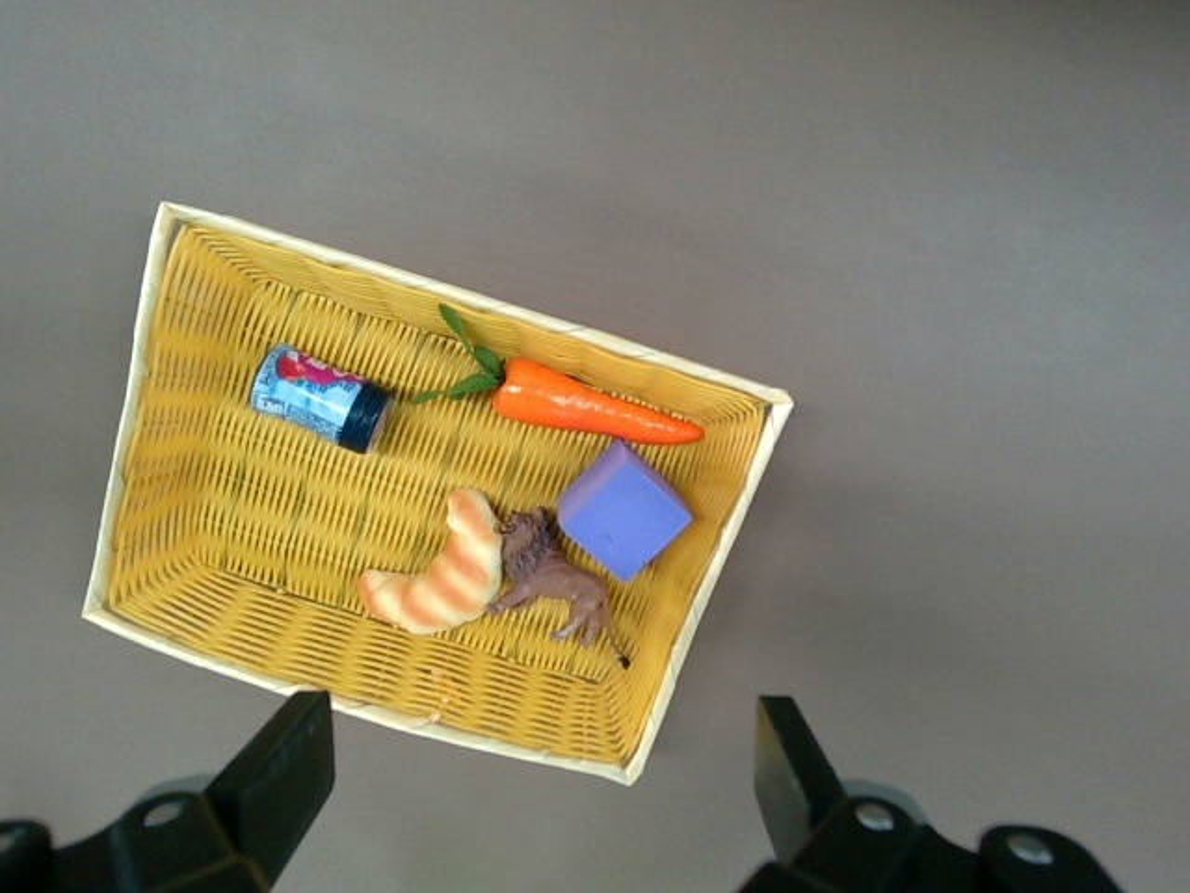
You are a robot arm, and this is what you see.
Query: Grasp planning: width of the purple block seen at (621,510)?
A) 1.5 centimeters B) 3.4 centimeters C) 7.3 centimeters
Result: C
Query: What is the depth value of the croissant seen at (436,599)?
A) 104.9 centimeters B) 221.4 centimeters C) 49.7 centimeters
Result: C
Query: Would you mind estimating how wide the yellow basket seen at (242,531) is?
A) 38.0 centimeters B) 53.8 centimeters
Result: A
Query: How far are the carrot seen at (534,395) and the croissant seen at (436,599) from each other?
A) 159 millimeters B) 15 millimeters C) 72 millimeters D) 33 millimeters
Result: A
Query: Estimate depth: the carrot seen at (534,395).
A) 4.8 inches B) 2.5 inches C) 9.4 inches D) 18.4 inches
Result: D
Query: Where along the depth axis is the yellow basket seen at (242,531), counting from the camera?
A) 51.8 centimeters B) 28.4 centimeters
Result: A
